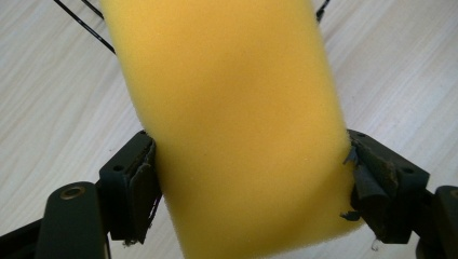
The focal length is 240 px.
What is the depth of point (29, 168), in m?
0.232
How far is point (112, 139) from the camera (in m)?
0.226
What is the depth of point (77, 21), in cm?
24.8
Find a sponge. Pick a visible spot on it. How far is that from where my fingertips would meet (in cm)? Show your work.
Where the fingertips would meet: pixel (249, 145), depth ≈ 11.4 cm
Sponge: pixel (225, 67), depth ≈ 7.8 cm
Forward = object depth - fingertip depth = 7.8 - 11.4 = -3.6 cm
Right of the fingertips ≈ -1.1 cm
Down from the fingertips ≈ -2.8 cm
Total distance = √(forward² + right² + down²) = √((-3.6)² + (-1.1)² + (-2.8)²) = 4.7 cm
